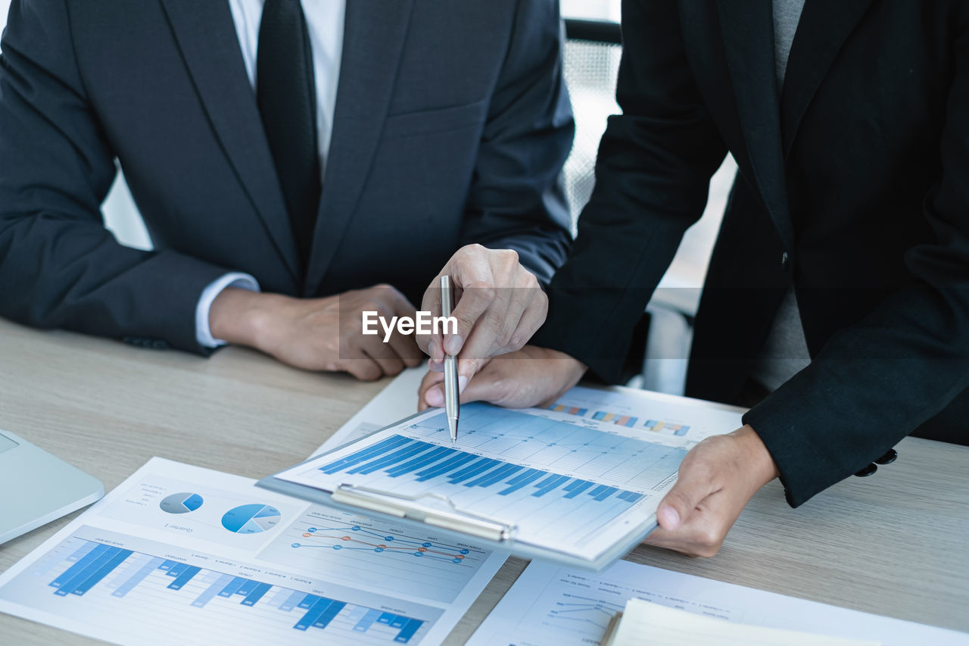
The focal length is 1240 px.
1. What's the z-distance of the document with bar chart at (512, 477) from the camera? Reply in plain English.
From the viewpoint of this photo, the document with bar chart at (512, 477) is 0.823m away.
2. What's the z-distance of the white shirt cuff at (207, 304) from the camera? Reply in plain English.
From the viewpoint of this photo, the white shirt cuff at (207, 304) is 1.128m away.
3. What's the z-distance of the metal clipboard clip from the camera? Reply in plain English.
From the viewpoint of this photo, the metal clipboard clip is 0.730m away.
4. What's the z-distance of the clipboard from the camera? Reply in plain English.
From the viewpoint of this photo, the clipboard is 0.725m away.
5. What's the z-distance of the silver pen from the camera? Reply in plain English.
From the viewpoint of this photo, the silver pen is 0.879m away.
